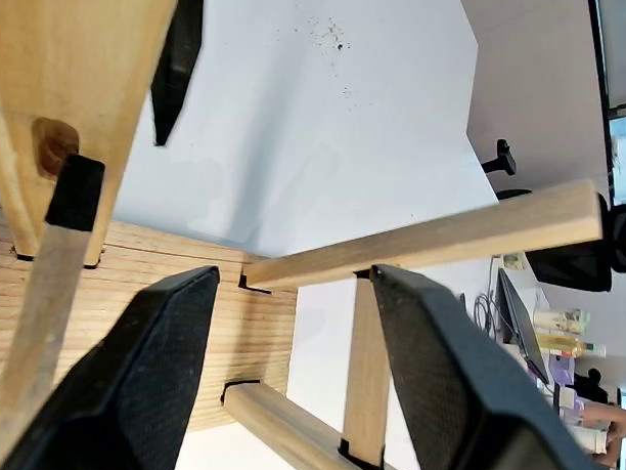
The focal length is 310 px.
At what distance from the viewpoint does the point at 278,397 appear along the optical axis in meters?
0.20

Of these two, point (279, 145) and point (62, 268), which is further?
point (279, 145)

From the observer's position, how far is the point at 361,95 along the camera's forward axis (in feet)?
1.33

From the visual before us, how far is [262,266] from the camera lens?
8.75 inches

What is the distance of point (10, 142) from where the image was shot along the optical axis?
0.280 feet

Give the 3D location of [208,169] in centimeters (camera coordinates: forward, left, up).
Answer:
(25.0, 8.4, 5.2)

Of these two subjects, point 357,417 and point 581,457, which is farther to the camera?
point 357,417

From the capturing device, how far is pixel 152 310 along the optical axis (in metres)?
0.07

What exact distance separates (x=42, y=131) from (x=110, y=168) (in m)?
0.02

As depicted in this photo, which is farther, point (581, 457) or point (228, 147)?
point (228, 147)

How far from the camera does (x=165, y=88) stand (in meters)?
0.11

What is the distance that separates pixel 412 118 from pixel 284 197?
303 millimetres

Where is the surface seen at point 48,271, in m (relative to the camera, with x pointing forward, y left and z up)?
(0.077, 0.067, -0.009)

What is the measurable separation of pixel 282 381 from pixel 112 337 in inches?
8.28

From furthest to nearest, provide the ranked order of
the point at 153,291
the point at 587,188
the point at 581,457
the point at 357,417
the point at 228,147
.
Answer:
the point at 228,147
the point at 357,417
the point at 587,188
the point at 153,291
the point at 581,457

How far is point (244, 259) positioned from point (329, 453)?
136 mm

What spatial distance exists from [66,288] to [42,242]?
1.3cm

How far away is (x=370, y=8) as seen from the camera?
0.43 meters

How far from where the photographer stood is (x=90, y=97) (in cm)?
7.8

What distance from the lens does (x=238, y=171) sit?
271 mm

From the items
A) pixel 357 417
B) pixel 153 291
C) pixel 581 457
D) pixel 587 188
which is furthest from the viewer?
pixel 357 417

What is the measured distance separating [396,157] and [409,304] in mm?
414

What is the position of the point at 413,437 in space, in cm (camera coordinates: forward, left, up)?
(7.1, -2.4, -4.8)
